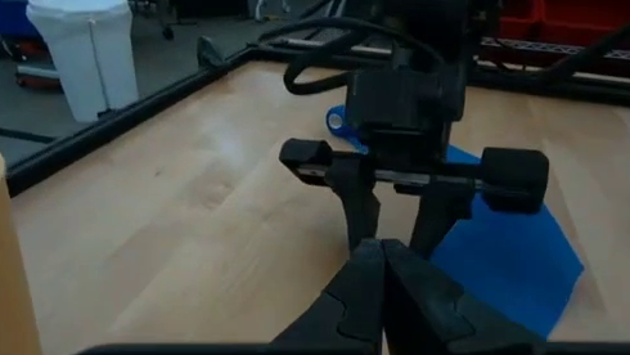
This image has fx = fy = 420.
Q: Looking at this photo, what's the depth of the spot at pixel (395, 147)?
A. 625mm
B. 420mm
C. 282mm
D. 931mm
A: C. 282mm
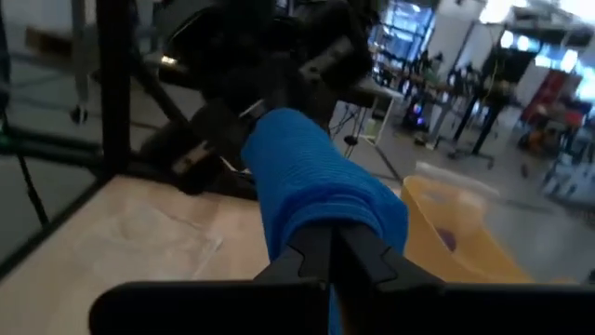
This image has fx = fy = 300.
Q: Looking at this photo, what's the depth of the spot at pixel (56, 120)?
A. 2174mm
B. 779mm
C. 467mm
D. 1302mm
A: A. 2174mm
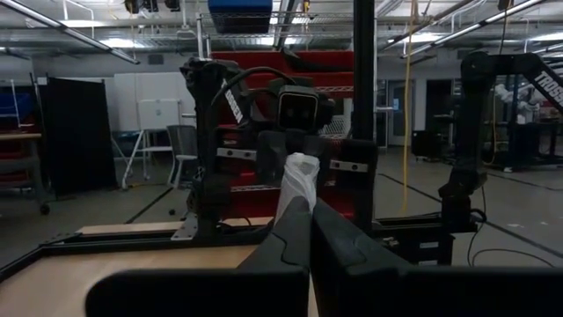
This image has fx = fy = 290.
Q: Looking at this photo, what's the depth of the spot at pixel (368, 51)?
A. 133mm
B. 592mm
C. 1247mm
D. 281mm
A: B. 592mm
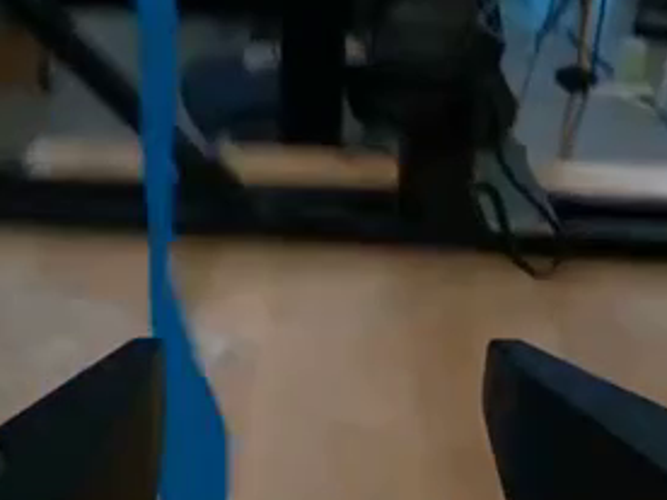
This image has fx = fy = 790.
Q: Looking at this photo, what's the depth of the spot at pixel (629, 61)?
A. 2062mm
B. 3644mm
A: B. 3644mm
